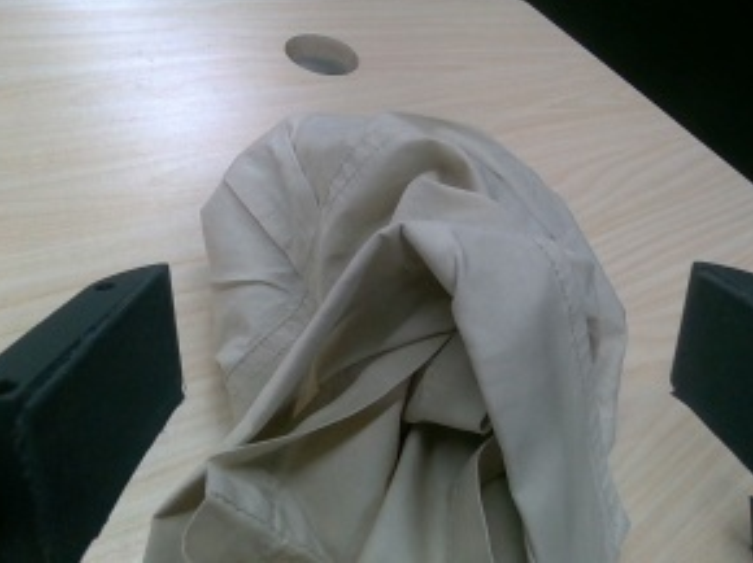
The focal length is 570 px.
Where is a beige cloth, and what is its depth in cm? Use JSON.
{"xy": [406, 317], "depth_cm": 12.3}
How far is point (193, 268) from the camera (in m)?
0.234
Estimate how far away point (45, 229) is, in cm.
22.9
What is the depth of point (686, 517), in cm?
21.3
